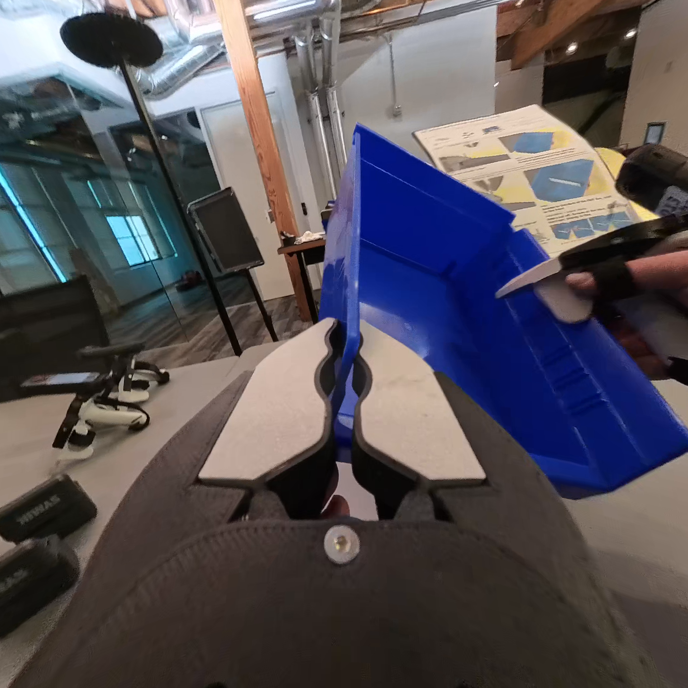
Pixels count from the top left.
Question: Where along the depth axis is the spot at pixel (483, 448), counting from the camera? Reply in plain English.
Answer: In this image, the depth of the spot at pixel (483, 448) is roughly 0.07 metres.

Question: Which is nearer to the camera, would you say: the spot at pixel (290, 134) or the spot at pixel (667, 79)? Reply in plain English.
Answer: Between the spot at pixel (667, 79) and the spot at pixel (290, 134), the nearer to the camera turns out to be the spot at pixel (290, 134).

Question: Estimate the real-world distance between the spot at pixel (409, 141) and the spot at pixel (483, 448). Reply in plain English.
Answer: The Euclidean distance from the spot at pixel (409, 141) to the spot at pixel (483, 448) measures 5.07 metres.

